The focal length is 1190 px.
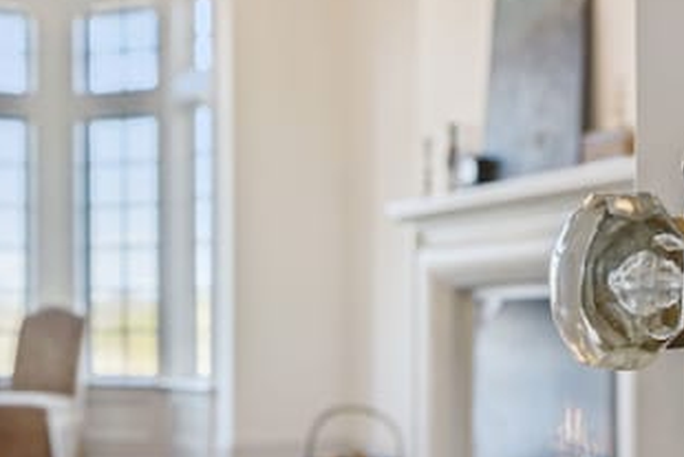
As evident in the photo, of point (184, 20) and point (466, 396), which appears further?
point (184, 20)

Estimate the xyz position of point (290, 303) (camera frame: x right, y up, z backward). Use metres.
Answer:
(-0.29, -0.41, -6.60)

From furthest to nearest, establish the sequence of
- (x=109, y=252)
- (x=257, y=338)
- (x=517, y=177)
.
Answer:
(x=109, y=252) → (x=257, y=338) → (x=517, y=177)

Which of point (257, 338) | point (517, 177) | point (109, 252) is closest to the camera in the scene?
point (517, 177)

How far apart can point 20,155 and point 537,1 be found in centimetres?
416

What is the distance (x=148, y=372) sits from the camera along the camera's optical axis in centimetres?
754

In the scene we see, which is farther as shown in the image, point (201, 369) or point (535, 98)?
point (201, 369)

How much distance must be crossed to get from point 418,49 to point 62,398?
2.94 meters

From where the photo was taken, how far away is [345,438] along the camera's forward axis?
657 cm

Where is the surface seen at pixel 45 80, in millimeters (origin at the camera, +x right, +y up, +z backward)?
(-1978, 989, -7909)

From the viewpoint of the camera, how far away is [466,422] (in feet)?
17.2

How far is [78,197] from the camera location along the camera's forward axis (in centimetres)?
784

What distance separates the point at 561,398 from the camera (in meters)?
5.11

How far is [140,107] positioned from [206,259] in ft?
3.94

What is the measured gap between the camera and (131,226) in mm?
7675

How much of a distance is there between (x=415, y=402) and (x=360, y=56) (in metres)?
1.99

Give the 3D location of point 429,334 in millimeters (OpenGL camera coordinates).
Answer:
(377, -463, -5245)

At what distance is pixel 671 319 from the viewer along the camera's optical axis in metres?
0.37

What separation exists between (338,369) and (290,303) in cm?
47

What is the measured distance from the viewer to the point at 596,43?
4685 millimetres

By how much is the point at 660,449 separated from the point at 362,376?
6176 mm

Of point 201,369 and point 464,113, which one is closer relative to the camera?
point 464,113

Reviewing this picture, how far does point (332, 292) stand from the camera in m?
6.72
